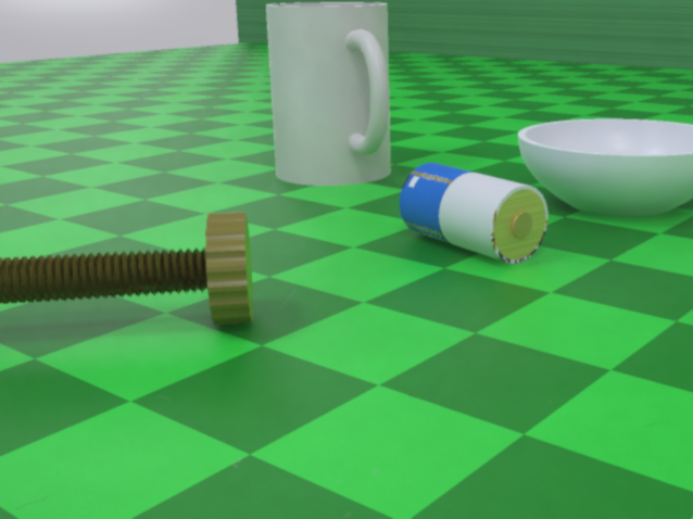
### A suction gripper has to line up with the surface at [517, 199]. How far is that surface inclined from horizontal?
90°

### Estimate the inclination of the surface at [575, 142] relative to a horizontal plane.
65°

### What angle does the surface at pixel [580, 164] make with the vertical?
11°

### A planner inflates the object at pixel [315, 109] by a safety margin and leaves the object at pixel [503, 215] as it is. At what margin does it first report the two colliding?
7 centimetres

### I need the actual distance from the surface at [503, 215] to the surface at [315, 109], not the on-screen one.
18 centimetres

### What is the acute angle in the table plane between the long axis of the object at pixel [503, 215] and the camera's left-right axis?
56°

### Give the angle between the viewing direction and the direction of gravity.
72°

